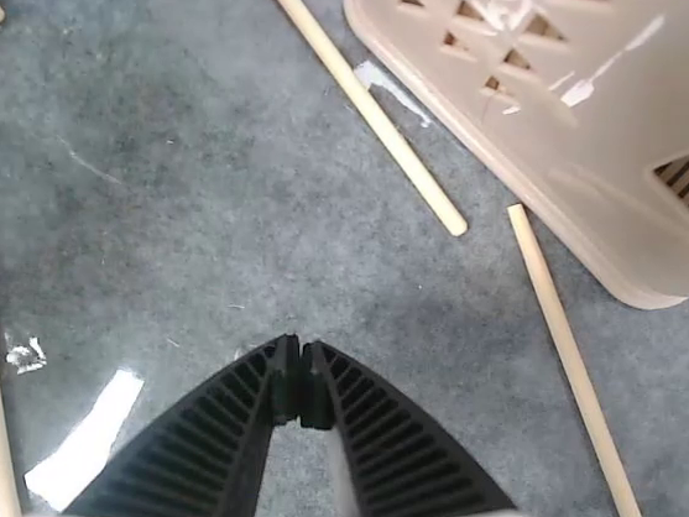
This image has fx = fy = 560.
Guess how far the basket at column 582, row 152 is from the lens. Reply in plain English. The basket at column 582, row 152 sits 131mm from the camera.
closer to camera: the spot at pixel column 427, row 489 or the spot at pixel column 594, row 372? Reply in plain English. Checking the spot at pixel column 427, row 489 against the spot at pixel column 594, row 372, the one with less depth is the spot at pixel column 427, row 489.
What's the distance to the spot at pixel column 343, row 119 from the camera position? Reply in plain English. The spot at pixel column 343, row 119 is at a depth of 176mm.
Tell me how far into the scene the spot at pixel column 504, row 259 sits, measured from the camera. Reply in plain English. The spot at pixel column 504, row 259 is at a depth of 174mm.
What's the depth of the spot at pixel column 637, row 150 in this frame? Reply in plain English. The spot at pixel column 637, row 150 lies at roughly 114mm from the camera.
